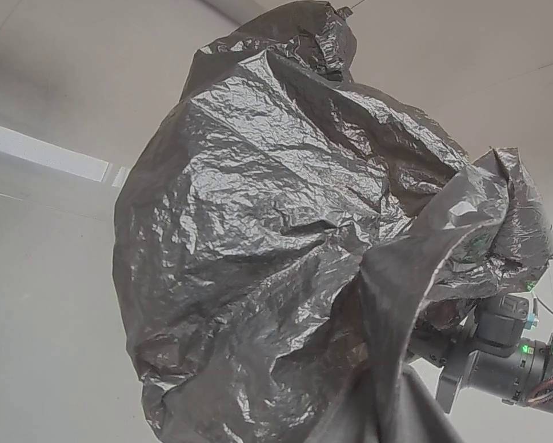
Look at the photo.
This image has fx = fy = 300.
estimated depth of the surface at [498, 438]: 65 cm.
estimated depth of the surface at [214, 34]: 56 cm.
estimated depth of the surface at [510, 436]: 62 cm.
estimated depth of the surface at [525, 63]: 46 cm.
estimated depth of the surface at [403, 88]: 64 cm.
estimated depth of the surface at [434, 20]: 44 cm.
the surface at [161, 66] camera depth: 48 cm.
